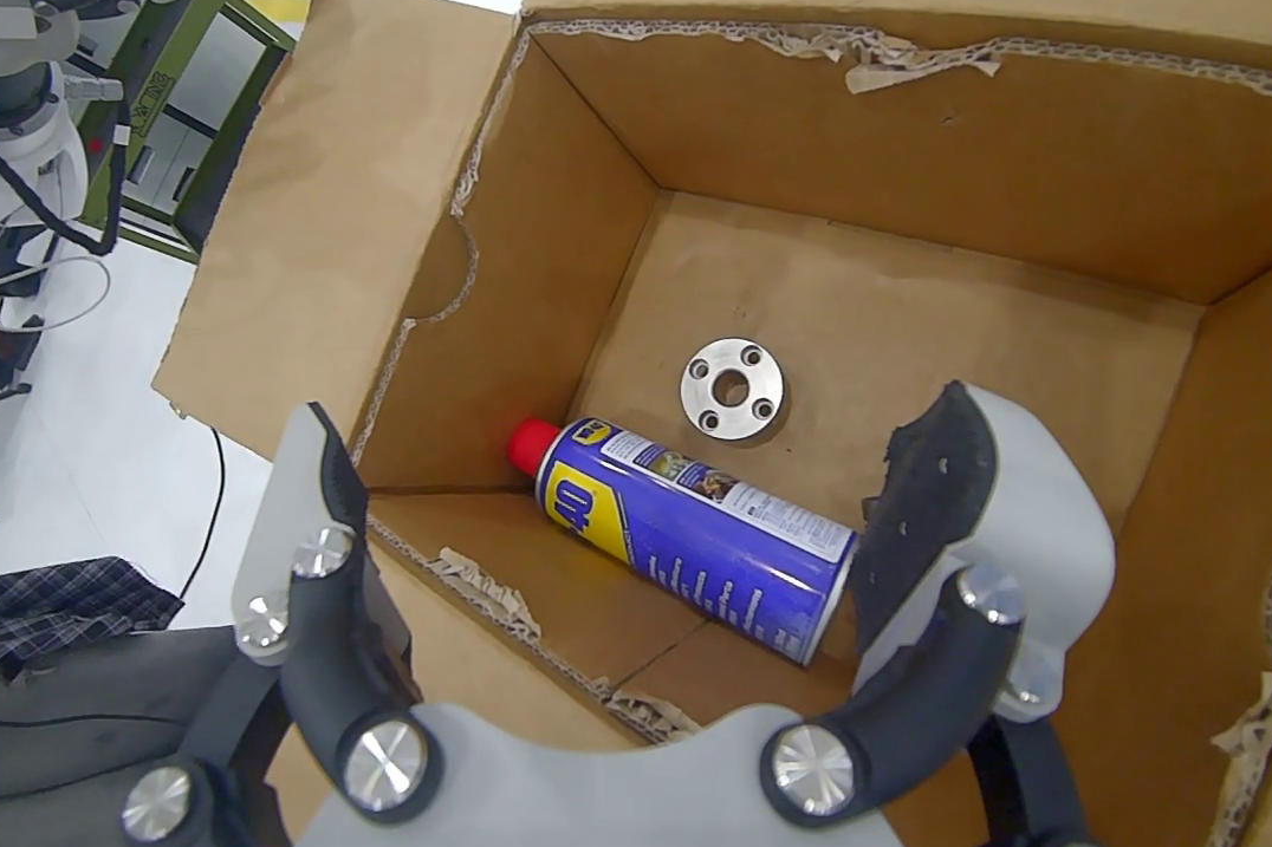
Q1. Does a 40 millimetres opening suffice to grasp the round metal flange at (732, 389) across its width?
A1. No.

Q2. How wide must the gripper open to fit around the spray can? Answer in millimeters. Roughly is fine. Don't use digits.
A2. Sixty-two millimetres.

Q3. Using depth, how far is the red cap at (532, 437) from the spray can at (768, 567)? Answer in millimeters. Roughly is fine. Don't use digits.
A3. One hundred fifty-six millimetres.

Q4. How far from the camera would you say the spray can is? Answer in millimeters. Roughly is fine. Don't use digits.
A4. Two hundred forty-four millimetres.

